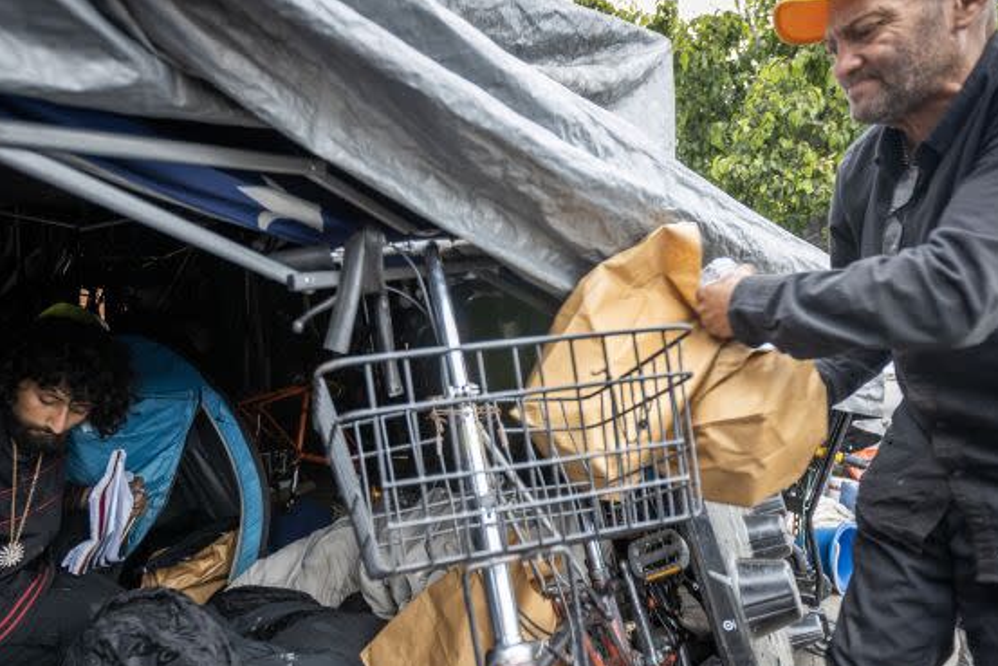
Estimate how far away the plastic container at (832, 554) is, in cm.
394.1
